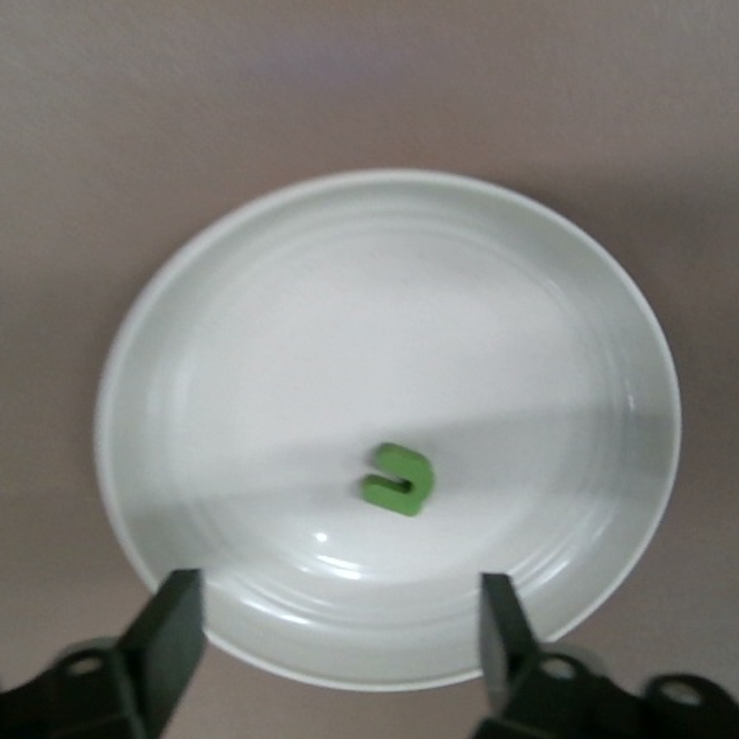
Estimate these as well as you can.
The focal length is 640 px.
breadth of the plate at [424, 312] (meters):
0.20
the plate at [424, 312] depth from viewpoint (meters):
0.22
